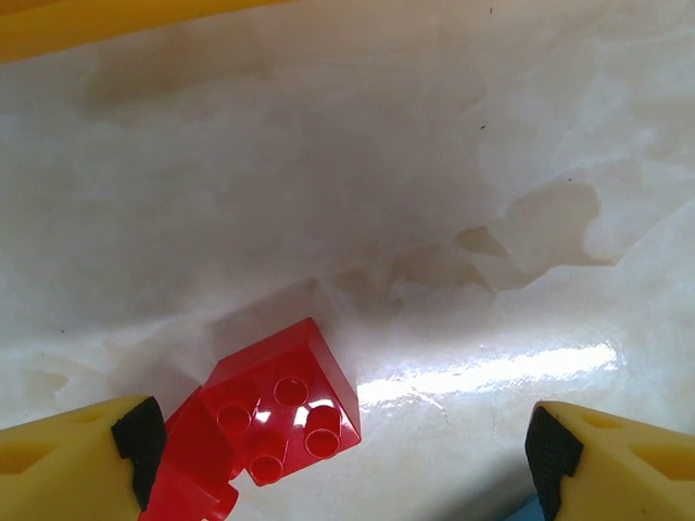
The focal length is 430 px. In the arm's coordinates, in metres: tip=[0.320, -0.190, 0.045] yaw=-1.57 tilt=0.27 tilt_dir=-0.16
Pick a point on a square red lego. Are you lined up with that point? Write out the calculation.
Square red lego: at (280, 398)
Going straight down, the gripper lands at: (341, 389)
Error right in the picture ≈ -0.015 m
Error up in the picture ≈ -0.001 m
Picture right, in the arm's axes = (cos(yaw), sin(yaw)) = (cos(-1.57), sin(-1.57)) = (0.001, -1.000)
Picture up, in the arm's axes = (-sin(yaw), cos(yaw)) = (1.000, 0.001)
Move = error right * picture right + error up * picture up = -0.015 * (0.001, -1.000) + (-0.001) * (1.000, 0.001) = (-0.001, 0.015) m
Target = tip + move = (0.320, -0.190) + (-0.001, 0.015) = (0.319, -0.175) m
Length of the move = sqrt((-0.001)^2 + 0.015^2) = 0.015 m
Lined up (within 0.02 m)? 0.015 < 0.02, so yes
